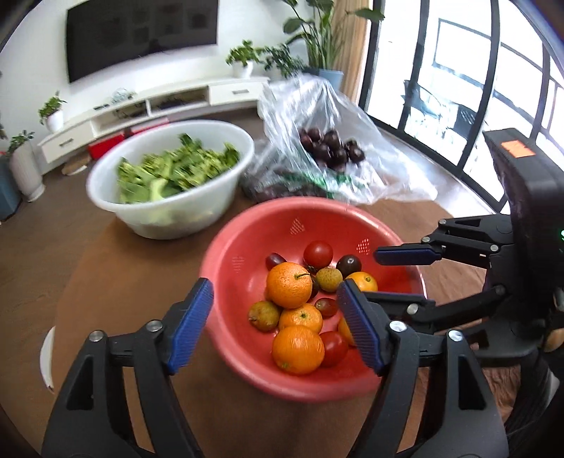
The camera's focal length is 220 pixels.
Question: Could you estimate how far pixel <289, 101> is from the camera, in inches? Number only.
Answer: 10.6

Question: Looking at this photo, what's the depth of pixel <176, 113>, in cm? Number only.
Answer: 154.1

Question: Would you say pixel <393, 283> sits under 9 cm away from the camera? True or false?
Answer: False

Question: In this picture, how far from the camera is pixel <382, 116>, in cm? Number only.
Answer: 210.5

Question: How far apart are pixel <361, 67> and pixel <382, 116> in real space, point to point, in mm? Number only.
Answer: 639

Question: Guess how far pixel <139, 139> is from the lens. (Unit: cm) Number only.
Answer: 29.3

